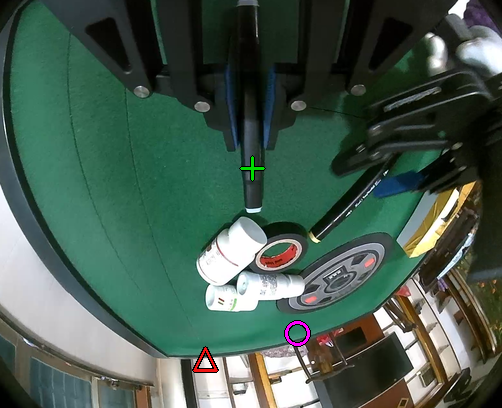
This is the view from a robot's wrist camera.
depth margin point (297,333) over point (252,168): 0.350 metres
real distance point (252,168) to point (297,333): 0.552 metres
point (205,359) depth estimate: 1.606 metres
